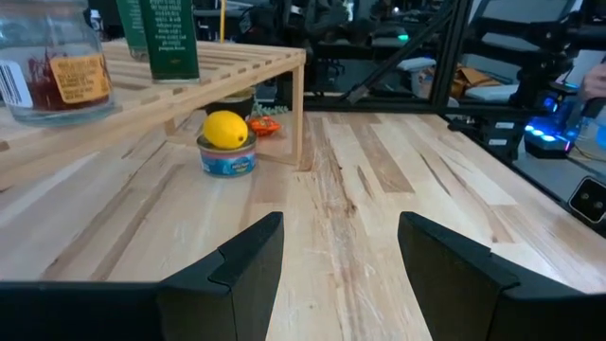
In the OpenGL convention, where the camera looks down the negative z axis, which object has the more negative z value, the jar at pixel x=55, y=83 or the lemon?
Options: the lemon | the jar
the lemon

Dragging both straight at the camera, does the jar reach it before the lemon?
Options: no | yes
yes

To keep a napkin apart from the jar, which side of the photo, right or left, should it be placed on?
Options: left | right
right

